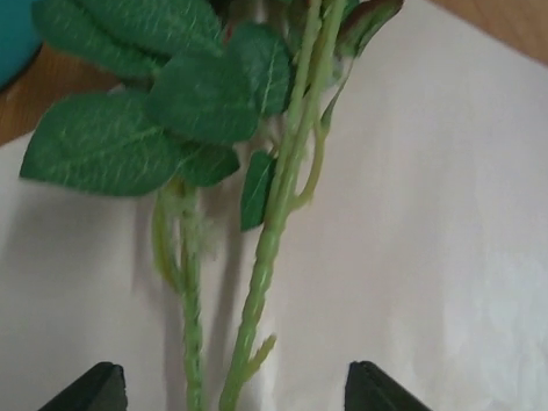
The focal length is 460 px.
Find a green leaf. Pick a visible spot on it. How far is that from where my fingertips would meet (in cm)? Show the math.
Where the fingertips would meet: pixel (234, 391), depth ≈ 9.5 cm
Green leaf: pixel (96, 143), depth ≈ 10.9 cm
Forward = object depth − fingertip depth = 10.9 − 9.5 = 1.4 cm
Right of the fingertips ≈ -3.3 cm
Down from the fingertips ≈ -5.5 cm
Total distance = √(forward² + right² + down²) = √(1.4² + (-3.3)² + (-5.5)²) = 6.6 cm
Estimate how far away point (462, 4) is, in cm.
18.0
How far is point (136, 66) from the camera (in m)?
0.132
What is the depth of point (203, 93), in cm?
13.1
